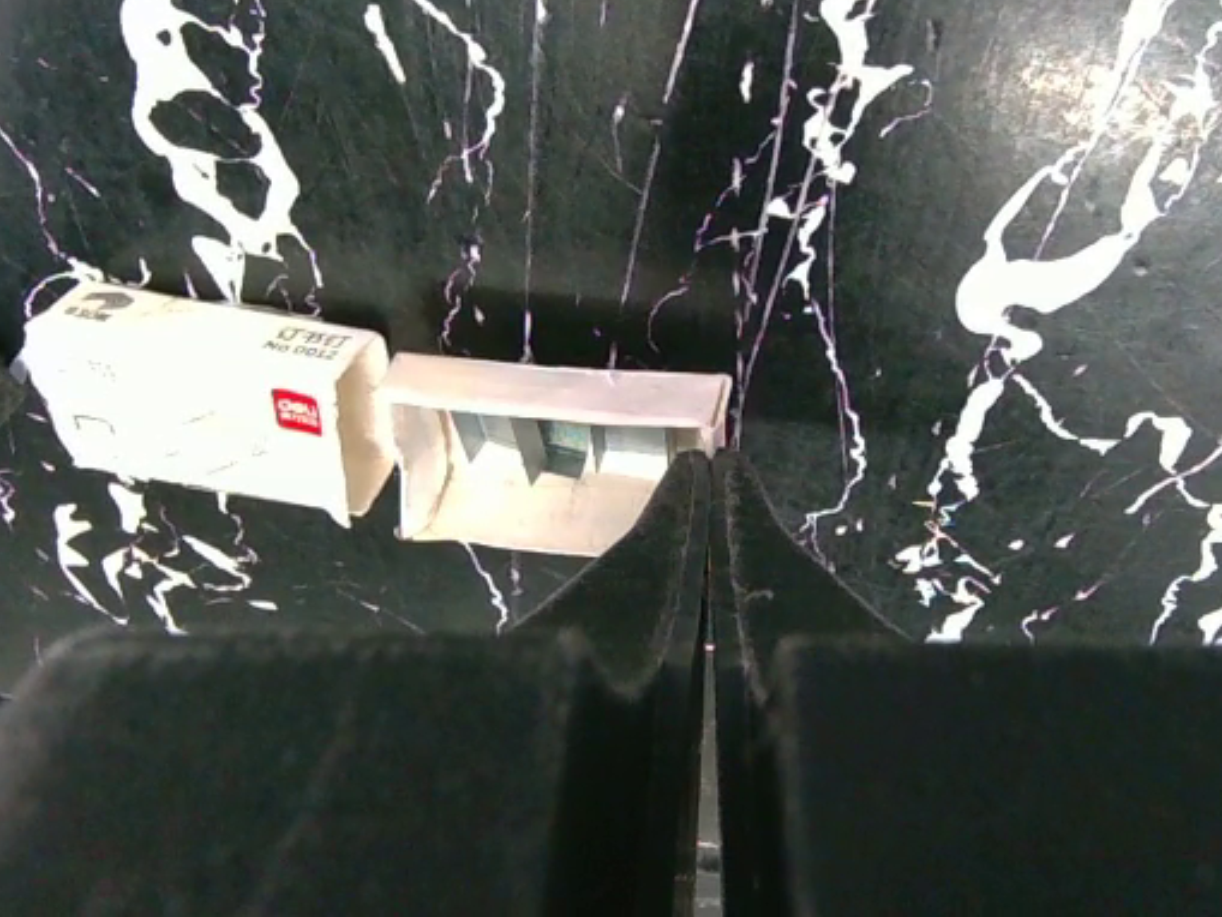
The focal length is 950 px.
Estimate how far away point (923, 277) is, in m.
0.143
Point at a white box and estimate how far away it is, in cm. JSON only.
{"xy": [200, 394], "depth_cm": 15.3}
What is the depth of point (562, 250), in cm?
14.9
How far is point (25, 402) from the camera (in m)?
0.187
